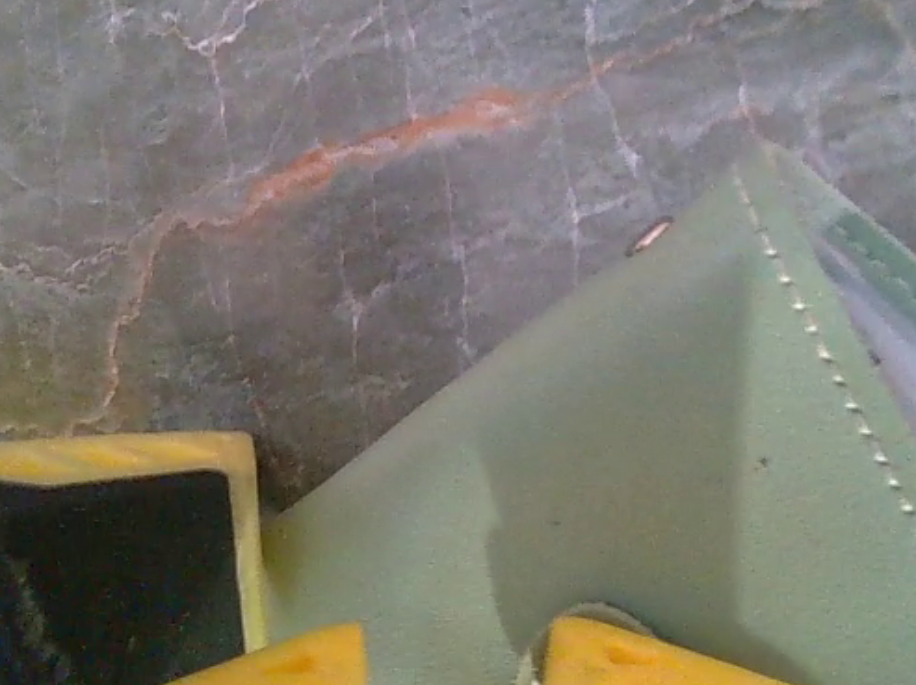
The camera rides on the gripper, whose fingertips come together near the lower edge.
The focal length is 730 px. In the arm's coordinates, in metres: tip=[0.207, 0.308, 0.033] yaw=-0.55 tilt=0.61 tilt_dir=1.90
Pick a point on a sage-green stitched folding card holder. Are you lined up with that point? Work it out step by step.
Sage-green stitched folding card holder: at (673, 461)
Where the gripper would land if lowered vertically: (490, 627)
Gap right in the picture ≈ 0.023 m
Gap up in the picture ≈ 0.025 m
Picture right, in the arm's axes = (cos(yaw), sin(yaw)) = (cos(-0.55), sin(-0.55)) = (0.853, -0.523)
Picture up, in the arm's axes = (-sin(yaw), cos(yaw)) = (0.523, 0.853)
Move = gap right × picture right + gap up × picture up = 0.023 × (0.853, -0.523) + 0.025 × (0.523, 0.853) = (0.033, 0.009) m
Target = tip + move = (0.207, 0.308) + (0.033, 0.009) = (0.240, 0.317) m
Length of the move = √(0.033² + 0.009²) = 0.034 m
Lined up (within 0.02 m)? 0.034 ≥ 0.02, so no
